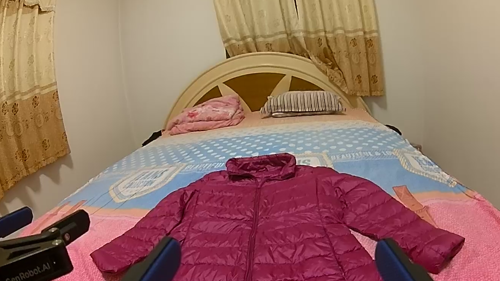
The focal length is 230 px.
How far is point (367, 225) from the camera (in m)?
0.419
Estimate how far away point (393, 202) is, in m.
0.469
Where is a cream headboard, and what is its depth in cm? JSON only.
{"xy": [256, 75], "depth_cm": 185.2}
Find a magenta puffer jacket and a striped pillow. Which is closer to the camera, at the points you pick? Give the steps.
Magenta puffer jacket: at (275, 265), depth ≈ 34.5 cm
Striped pillow: at (304, 102), depth ≈ 160.8 cm
Compare the depths: 34.5 < 160.8
Closer to the camera: magenta puffer jacket
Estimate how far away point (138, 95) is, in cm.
203.8
